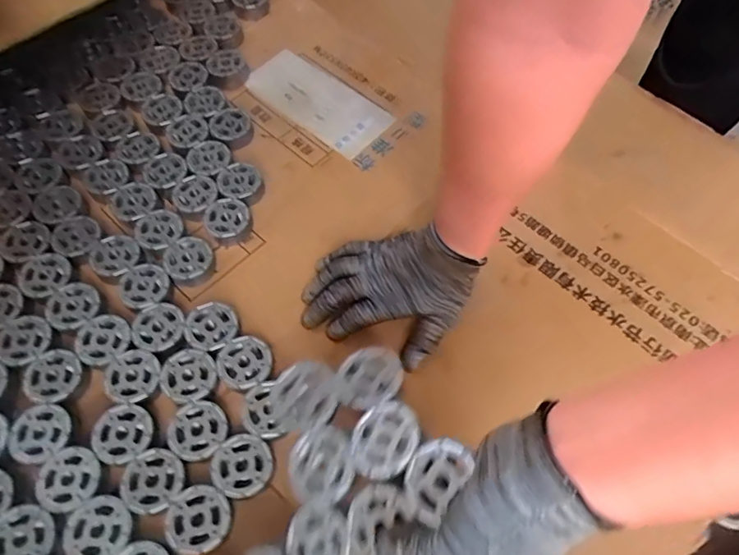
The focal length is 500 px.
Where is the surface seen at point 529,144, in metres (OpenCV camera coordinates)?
(0.107, -0.089, 0.337)

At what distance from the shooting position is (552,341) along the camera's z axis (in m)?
0.53

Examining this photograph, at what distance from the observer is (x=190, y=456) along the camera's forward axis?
443mm

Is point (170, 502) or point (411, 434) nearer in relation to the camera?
point (411, 434)

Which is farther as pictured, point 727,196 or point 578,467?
point 727,196

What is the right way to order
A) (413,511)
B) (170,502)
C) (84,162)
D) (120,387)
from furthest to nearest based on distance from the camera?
1. (84,162)
2. (120,387)
3. (170,502)
4. (413,511)

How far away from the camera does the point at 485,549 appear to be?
0.884 feet

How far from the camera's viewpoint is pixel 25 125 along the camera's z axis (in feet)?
2.08

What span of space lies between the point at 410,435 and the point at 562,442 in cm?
11.4

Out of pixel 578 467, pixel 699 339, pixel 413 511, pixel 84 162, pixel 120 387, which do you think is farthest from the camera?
pixel 84 162

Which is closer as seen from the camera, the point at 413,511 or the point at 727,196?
the point at 413,511

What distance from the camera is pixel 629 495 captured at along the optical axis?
0.25m

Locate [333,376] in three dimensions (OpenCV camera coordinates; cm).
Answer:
(-2.8, 7.9, 40.2)

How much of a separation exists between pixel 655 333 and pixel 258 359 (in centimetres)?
40.8

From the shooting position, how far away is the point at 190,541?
0.41m

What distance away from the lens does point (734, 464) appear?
23.1 cm

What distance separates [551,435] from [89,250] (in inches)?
19.82

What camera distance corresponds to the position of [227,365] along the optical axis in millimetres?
484

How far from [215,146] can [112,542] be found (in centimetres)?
42.5

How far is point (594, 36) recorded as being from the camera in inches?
10.99

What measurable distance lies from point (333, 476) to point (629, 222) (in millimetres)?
454

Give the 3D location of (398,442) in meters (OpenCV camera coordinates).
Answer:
(0.021, 0.117, 0.358)
